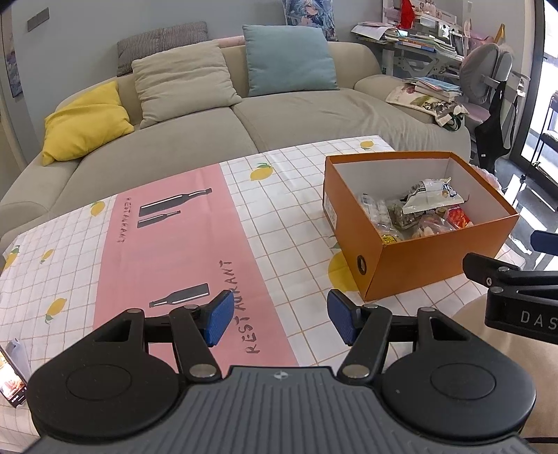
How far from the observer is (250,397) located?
2.01 inches

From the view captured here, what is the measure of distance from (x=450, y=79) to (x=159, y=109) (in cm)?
150.5

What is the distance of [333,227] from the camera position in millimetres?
433

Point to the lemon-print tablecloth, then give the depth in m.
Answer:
(279, 223), 0.461 m

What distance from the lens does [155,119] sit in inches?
34.72

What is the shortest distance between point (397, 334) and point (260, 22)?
62.13 inches

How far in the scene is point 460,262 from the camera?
0.32 meters

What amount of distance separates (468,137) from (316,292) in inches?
44.72

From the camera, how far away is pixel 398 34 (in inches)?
43.59

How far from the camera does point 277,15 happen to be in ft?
3.54

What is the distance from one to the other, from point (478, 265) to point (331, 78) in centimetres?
122.2

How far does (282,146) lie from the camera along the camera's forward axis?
709 millimetres

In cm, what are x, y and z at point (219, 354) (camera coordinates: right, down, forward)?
(-7.6, 14.9, 29.2)

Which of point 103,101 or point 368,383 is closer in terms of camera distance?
point 368,383

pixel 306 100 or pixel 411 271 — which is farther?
pixel 306 100

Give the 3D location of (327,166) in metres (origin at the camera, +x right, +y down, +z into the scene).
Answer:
(0.077, -0.109, 0.406)

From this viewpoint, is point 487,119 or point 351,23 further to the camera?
point 351,23

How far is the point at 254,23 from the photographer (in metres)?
1.09
